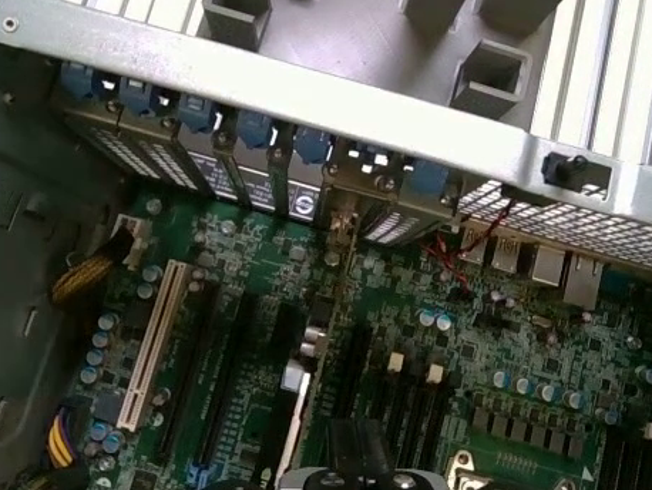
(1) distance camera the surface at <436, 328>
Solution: Close to 0.301 metres.
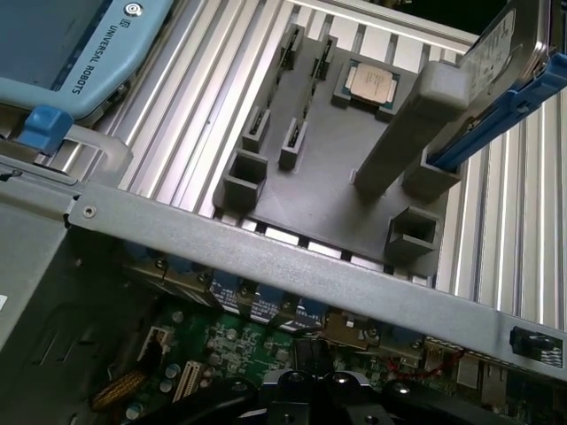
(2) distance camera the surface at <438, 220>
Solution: Close to 0.282 metres.
